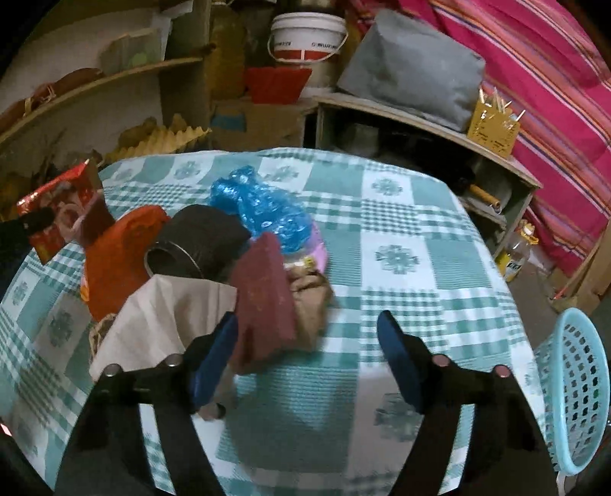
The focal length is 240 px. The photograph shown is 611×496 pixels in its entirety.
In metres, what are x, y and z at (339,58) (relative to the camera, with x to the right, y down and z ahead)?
(0.129, -0.753, 0.688)

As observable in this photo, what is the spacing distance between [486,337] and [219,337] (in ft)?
0.726

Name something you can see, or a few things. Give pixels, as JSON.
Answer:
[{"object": "blue basket", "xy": [573, 389]}]

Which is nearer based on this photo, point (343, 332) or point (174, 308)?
point (174, 308)

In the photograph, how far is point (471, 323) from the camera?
0.565ft

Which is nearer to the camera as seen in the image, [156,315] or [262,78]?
[156,315]

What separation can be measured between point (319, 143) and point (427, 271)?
619 mm

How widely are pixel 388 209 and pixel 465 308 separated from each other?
0.161 m

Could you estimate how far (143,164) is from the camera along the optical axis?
34.6cm

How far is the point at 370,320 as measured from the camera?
0.177 meters

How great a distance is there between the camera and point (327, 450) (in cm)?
10.5

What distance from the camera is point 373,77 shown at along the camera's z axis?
0.638 meters

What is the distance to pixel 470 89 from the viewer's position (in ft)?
1.464

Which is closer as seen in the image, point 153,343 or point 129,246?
point 153,343

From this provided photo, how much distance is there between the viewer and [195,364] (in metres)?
0.069

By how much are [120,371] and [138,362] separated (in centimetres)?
4.7

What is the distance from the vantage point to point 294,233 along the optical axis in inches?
7.87

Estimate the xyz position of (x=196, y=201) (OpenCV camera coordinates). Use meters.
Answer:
(-0.143, -0.063, 0.277)
